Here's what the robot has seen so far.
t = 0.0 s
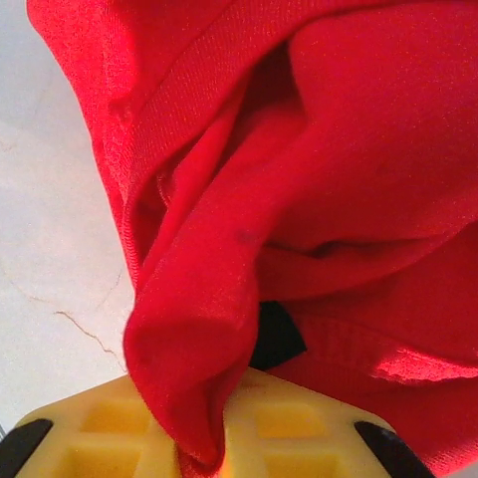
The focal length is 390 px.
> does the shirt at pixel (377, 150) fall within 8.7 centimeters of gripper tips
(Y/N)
Y.
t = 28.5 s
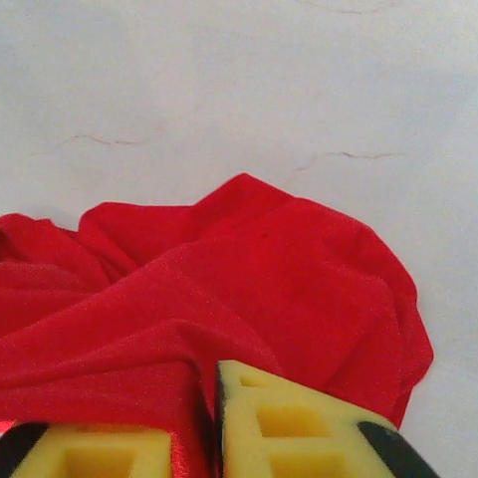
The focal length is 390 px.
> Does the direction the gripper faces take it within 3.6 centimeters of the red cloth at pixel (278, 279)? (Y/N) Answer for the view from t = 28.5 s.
N.
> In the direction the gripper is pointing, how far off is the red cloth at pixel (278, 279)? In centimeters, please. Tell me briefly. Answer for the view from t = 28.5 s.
About 15.8 centimeters along the axis.
